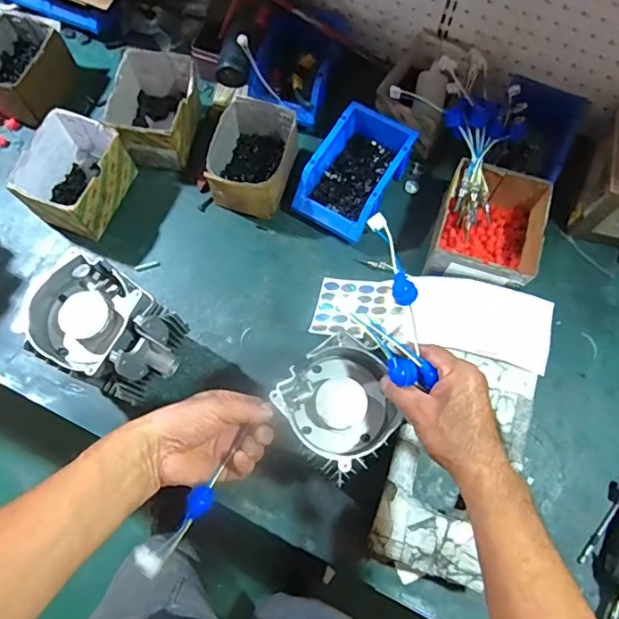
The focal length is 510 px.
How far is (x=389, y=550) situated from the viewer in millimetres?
585

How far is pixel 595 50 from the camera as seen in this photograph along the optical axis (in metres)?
0.682

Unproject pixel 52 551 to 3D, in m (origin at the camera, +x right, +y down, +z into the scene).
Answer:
(-0.187, 0.176, 0.369)

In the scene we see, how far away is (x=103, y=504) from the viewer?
41.0 centimetres

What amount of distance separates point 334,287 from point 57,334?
14.52 inches

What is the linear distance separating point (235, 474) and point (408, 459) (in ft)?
0.740

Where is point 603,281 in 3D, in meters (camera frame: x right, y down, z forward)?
(0.438, -0.042, 0.756)

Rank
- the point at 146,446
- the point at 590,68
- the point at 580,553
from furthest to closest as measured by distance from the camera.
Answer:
1. the point at 590,68
2. the point at 580,553
3. the point at 146,446

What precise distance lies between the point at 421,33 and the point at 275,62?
0.234 meters

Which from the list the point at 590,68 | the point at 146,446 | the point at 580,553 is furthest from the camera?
the point at 590,68

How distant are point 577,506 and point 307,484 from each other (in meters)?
0.351

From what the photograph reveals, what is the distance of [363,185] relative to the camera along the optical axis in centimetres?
78.4

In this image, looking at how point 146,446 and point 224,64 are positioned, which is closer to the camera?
point 146,446

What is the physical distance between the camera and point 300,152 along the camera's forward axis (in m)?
0.817

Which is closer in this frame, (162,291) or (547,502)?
(547,502)

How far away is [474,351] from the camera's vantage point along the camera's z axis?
657 millimetres

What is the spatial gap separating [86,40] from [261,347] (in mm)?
653

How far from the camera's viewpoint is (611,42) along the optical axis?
66.1 cm

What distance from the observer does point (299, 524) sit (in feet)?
2.150

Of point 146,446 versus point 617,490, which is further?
point 617,490

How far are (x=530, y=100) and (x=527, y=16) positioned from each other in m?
0.153

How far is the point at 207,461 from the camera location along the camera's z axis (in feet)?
1.600

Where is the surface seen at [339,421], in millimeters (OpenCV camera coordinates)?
(30, 112, 508)
